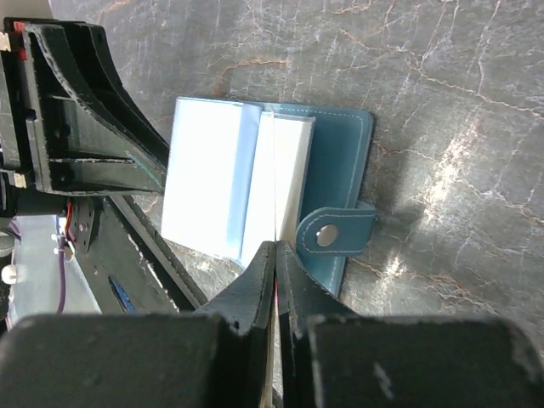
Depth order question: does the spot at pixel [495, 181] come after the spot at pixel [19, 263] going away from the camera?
no

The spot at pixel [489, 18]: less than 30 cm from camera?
yes

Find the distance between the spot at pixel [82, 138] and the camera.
approximately 23.5 cm

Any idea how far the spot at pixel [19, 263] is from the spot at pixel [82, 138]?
approximately 65.9 cm

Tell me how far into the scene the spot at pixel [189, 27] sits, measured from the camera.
approximately 28.2 cm

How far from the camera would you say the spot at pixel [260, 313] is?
approximately 7.7 cm

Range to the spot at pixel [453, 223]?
approximately 14.5 cm

